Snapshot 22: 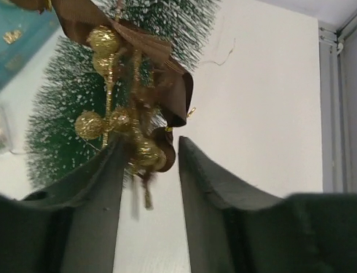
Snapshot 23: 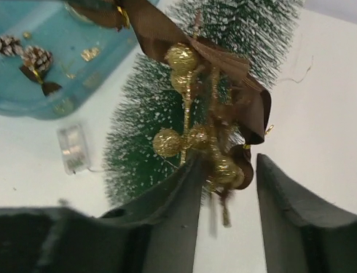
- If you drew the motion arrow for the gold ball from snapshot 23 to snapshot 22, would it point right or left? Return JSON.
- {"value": "left"}
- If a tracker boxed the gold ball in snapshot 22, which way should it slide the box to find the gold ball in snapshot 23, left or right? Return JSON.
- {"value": "right"}
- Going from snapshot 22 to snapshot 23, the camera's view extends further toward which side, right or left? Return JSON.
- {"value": "left"}
